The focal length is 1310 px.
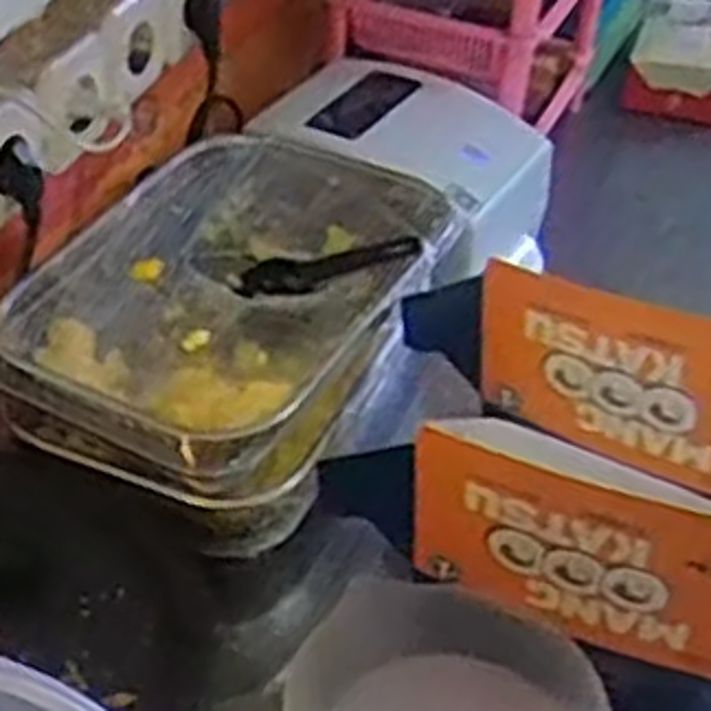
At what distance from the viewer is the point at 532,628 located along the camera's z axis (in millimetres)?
707

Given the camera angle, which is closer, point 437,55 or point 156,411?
point 156,411

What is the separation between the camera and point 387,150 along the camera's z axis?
3.544ft

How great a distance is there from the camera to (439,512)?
686mm

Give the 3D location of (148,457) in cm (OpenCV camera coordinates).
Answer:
(-12.1, 6.0, 75.9)

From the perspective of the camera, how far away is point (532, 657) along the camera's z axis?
0.707m

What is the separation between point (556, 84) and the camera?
1.428 m

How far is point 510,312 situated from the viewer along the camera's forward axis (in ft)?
2.526

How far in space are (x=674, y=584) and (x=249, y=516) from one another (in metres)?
0.254

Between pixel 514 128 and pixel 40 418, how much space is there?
50.9 centimetres

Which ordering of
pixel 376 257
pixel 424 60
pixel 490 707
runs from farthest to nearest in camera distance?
pixel 424 60 > pixel 376 257 > pixel 490 707

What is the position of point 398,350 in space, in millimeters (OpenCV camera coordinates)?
(27, -4, 859)

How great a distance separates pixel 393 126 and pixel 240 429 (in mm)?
431

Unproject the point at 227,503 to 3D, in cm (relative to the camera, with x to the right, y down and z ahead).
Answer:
(-7.6, 8.8, 77.7)

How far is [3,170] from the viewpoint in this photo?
0.808m

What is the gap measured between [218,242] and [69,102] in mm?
154

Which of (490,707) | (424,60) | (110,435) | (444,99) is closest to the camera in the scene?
(490,707)

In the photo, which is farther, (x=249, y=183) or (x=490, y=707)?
(x=249, y=183)

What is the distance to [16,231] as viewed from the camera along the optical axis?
0.845m

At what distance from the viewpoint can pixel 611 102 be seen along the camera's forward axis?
1.451 meters

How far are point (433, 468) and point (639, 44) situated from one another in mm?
943

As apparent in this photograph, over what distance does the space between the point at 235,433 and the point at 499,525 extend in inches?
6.18
